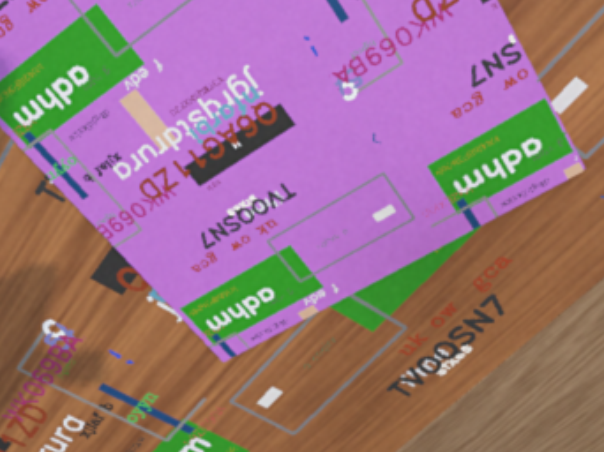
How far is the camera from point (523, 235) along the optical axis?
31.1cm

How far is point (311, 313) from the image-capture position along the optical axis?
31.4cm

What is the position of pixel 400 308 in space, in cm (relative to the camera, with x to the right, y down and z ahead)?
(4.2, 3.6, 32.7)

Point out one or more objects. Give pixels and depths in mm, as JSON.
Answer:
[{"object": "book", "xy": [205, 41], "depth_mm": 251}]

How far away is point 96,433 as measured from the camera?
14.13 inches

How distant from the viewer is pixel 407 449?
4.784ft

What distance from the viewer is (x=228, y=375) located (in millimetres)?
343

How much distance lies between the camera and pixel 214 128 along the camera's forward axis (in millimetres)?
267

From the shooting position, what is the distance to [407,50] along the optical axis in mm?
258

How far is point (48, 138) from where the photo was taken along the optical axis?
26.5cm
